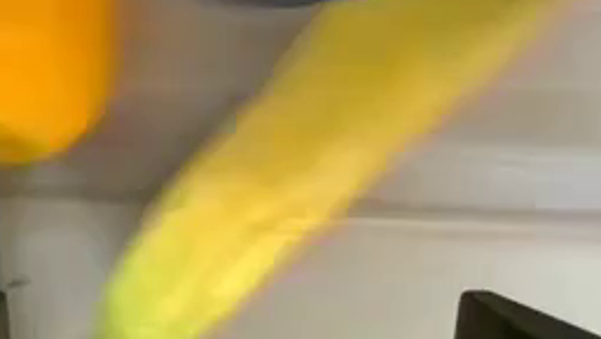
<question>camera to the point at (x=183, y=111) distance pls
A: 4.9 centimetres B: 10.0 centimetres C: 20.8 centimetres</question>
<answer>C</answer>
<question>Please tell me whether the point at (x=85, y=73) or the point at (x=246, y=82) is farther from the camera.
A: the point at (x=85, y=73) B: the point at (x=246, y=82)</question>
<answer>B</answer>
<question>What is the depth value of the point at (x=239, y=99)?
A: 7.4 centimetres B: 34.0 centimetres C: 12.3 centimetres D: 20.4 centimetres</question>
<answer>D</answer>
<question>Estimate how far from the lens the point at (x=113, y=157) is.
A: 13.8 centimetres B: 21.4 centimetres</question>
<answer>B</answer>
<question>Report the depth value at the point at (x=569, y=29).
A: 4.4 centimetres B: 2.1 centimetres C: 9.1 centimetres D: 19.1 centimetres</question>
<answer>D</answer>
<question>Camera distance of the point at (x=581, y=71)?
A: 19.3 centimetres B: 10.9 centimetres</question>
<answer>A</answer>
